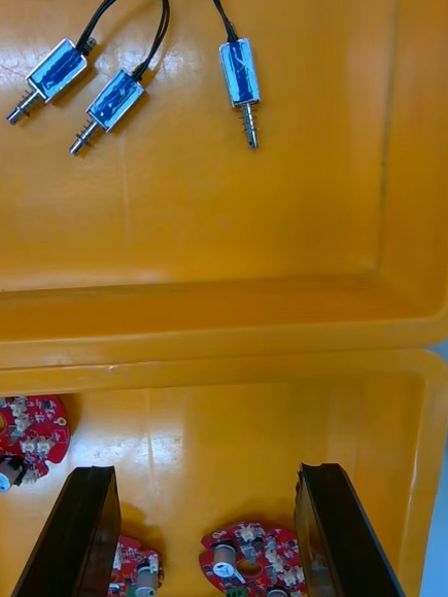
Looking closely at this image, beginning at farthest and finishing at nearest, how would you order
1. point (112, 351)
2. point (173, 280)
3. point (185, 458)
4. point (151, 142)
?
point (185, 458) > point (173, 280) > point (151, 142) > point (112, 351)

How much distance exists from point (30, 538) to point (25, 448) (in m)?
0.100

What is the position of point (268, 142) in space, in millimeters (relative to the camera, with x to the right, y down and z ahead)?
(25, -87, 225)

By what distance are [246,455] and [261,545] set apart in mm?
69

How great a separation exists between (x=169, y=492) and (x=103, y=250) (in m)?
0.178

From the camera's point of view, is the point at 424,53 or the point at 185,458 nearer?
the point at 424,53

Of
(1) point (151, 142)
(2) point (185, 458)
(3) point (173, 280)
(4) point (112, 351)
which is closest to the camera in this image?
(4) point (112, 351)

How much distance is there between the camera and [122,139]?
8.54 inches

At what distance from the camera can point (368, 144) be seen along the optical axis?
229 mm

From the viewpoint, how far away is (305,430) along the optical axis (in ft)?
0.929

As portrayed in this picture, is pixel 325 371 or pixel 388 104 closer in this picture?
pixel 325 371

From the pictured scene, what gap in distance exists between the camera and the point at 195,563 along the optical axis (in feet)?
1.029

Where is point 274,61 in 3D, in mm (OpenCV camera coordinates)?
(27, -127, 212)

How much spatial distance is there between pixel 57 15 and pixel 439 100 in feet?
0.629

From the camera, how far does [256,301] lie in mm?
216

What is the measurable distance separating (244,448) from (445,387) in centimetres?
13.7

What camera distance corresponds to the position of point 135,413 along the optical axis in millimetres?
269

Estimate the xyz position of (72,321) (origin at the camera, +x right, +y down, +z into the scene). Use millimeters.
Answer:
(-74, 11, 197)

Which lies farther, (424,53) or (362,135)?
(362,135)

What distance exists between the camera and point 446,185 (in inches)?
7.40

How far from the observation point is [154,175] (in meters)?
0.225

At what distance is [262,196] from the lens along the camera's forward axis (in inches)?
9.19

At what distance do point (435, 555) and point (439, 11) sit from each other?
37.4 centimetres
